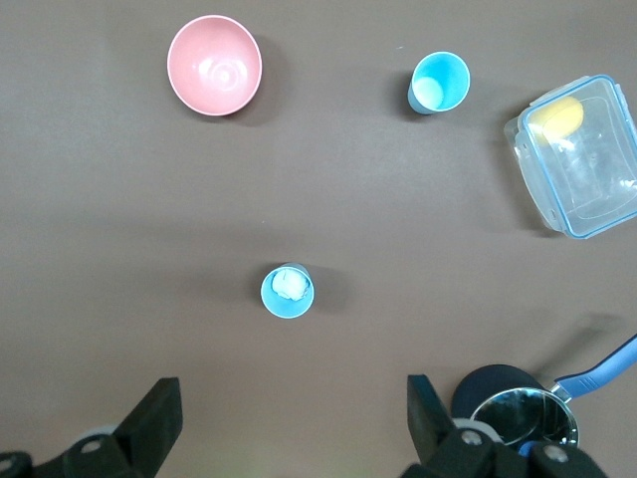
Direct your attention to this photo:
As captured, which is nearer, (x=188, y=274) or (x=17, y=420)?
(x=188, y=274)

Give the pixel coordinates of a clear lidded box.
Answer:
(579, 155)

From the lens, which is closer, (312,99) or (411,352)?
(312,99)

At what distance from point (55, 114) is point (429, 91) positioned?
1.924 ft

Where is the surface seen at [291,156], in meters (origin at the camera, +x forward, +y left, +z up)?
(0.604, 0.047, 0.131)

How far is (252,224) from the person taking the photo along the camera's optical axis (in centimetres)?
62.2

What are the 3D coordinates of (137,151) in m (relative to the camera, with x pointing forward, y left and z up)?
(0.611, 0.292, 0.141)

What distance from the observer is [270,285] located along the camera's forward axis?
24.23 inches

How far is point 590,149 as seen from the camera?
0.538m

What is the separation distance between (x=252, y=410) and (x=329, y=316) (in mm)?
220

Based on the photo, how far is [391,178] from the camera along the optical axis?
60.4 cm

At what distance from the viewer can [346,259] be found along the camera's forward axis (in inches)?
24.61

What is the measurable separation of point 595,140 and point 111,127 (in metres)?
0.721

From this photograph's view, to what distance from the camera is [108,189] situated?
621 mm

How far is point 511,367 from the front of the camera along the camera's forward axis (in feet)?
2.063

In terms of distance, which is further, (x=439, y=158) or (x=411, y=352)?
(x=411, y=352)

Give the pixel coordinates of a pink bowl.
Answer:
[214,65]

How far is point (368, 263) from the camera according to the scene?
625mm

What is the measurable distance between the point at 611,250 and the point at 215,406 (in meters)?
0.707
